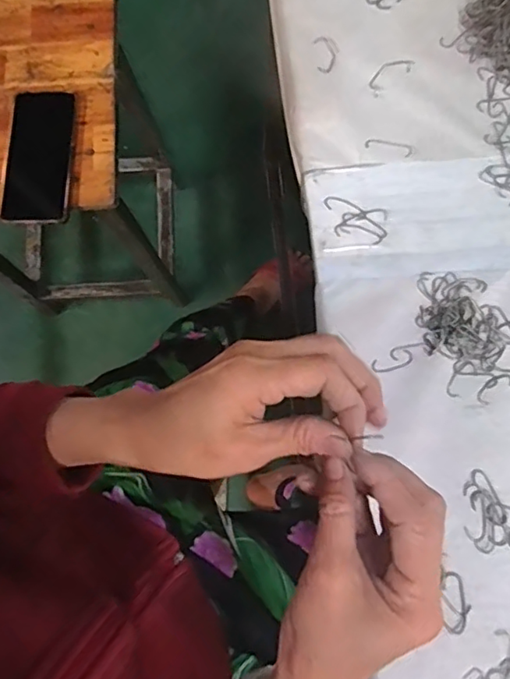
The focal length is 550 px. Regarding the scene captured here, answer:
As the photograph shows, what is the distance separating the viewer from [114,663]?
0.919ft

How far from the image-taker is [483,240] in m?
0.465

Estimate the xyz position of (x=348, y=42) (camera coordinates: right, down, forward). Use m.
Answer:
(0.088, -0.279, 0.490)

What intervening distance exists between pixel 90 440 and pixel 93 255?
105.9 cm

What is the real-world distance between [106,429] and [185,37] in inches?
53.72

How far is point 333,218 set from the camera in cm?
46.3

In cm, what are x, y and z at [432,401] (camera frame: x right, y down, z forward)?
(14.2, 4.8, 44.7)

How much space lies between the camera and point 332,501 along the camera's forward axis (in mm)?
286

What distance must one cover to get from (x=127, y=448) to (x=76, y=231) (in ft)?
3.627

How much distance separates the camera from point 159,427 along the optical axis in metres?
0.280

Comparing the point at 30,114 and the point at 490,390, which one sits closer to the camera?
the point at 490,390

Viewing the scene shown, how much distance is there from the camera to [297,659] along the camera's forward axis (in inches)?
10.77

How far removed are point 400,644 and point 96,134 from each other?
59.8 cm

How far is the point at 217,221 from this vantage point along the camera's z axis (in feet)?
4.103

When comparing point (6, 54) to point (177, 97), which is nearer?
point (6, 54)

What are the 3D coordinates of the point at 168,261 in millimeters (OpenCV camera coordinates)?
(-179, -164, 1141)

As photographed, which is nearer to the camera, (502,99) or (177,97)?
(502,99)

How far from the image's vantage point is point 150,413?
0.285m

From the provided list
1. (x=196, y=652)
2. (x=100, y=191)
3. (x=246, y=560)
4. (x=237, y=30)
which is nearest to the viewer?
(x=196, y=652)

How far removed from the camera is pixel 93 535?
41.1 cm

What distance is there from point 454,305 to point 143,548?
0.309m

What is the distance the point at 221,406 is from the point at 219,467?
33 millimetres

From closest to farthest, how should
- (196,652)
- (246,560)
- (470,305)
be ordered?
(196,652) < (470,305) < (246,560)
